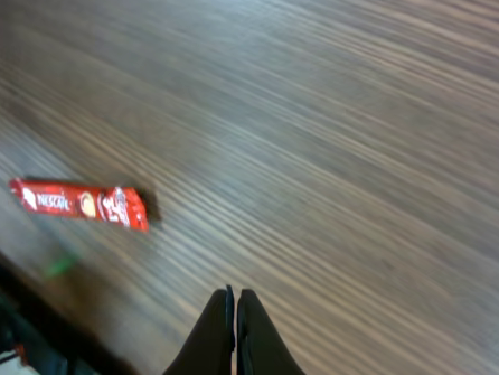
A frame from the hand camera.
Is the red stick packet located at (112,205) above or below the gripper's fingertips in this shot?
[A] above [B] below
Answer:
A
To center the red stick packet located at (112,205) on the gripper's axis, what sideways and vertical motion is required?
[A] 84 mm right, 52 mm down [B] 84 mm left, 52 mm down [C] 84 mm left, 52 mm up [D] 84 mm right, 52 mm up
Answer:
B
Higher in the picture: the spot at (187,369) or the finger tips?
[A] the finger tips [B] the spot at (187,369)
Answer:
A
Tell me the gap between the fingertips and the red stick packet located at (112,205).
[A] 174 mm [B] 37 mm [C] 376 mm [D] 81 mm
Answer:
A
